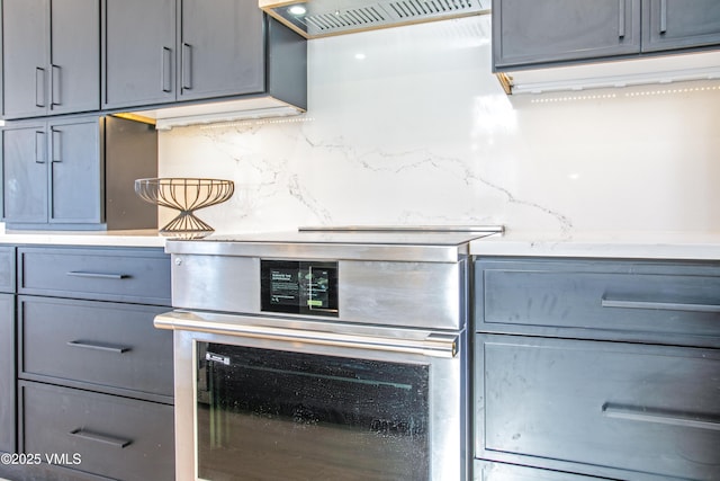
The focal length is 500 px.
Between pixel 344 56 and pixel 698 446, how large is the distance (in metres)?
1.61

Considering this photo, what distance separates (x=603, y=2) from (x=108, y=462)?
197cm

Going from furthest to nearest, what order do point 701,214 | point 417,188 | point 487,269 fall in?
point 417,188
point 701,214
point 487,269

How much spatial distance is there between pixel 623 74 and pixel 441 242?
815 millimetres

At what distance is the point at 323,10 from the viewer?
1683 mm

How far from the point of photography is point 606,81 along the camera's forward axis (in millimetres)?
1491

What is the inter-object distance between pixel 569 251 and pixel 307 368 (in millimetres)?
679

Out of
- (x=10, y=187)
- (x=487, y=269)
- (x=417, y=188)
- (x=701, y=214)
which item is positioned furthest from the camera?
(x=10, y=187)

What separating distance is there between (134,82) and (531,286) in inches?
63.3

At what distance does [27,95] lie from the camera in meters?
2.05

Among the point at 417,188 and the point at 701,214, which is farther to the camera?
the point at 417,188

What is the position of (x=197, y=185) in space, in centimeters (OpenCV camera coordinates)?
(-62, -21, 189)

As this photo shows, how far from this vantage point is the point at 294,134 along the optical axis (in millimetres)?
1980

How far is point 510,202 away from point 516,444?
82 cm

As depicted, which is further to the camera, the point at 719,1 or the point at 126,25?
the point at 126,25

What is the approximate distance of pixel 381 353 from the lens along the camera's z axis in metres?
1.15

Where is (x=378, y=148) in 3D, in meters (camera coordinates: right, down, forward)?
(0.07, -0.34, 1.85)

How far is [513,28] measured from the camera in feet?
4.47

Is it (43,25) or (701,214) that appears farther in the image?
(43,25)

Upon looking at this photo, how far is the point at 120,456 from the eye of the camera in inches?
61.2

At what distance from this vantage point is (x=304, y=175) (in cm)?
196

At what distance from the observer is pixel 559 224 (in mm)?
1613

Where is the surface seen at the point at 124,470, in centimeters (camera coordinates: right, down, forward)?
(-74, 72, 155)
